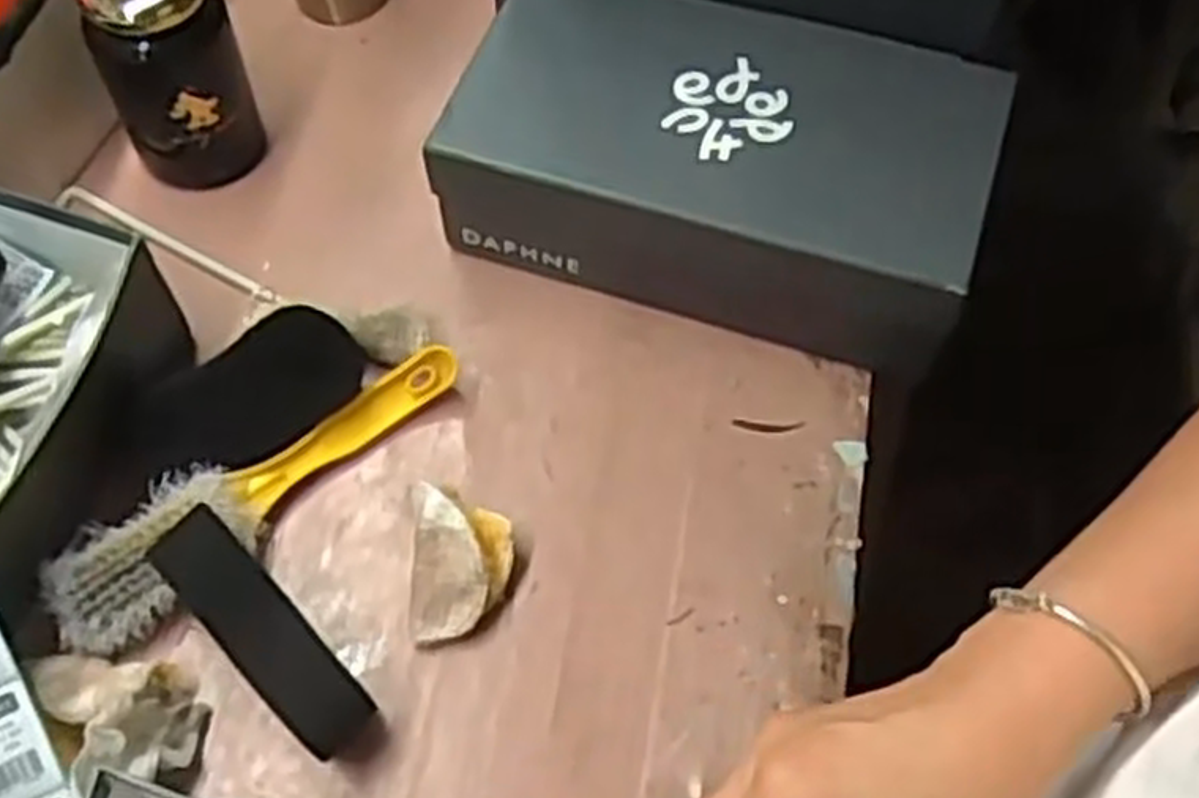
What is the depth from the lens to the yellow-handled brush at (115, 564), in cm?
64.4
